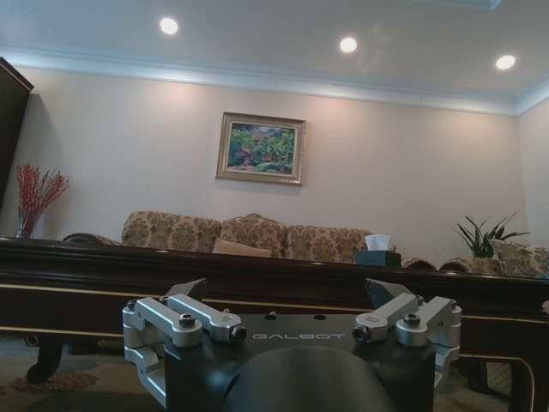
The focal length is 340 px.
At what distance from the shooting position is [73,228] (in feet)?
9.307

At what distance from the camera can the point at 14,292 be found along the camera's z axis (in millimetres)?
750

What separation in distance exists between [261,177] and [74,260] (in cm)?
240.3

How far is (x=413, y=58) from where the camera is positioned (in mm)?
3038

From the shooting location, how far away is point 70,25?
2.923 m

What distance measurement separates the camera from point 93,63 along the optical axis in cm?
322.6

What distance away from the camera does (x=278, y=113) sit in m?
3.258

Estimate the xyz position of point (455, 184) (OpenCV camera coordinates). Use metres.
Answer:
(1.789, -0.239, 3.214)

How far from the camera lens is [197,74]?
3292 millimetres

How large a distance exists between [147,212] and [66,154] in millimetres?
1068

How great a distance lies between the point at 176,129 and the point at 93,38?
1.112 meters

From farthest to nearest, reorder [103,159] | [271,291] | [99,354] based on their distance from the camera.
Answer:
[103,159] → [99,354] → [271,291]

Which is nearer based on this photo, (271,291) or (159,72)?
(271,291)

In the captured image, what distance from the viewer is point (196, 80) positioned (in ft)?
10.750

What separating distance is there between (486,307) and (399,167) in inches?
101.07

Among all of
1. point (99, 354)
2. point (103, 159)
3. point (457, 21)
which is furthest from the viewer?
point (103, 159)

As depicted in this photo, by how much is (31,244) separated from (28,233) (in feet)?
7.896

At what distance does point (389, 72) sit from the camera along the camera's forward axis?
324.9 centimetres

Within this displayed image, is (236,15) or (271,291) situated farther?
(236,15)

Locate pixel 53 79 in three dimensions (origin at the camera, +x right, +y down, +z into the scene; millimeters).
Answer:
(-2065, -1237, 3174)

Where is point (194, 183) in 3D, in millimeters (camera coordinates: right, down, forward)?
(-686, -232, 3045)

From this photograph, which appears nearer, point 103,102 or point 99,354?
point 99,354

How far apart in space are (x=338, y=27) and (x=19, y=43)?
9.869 feet
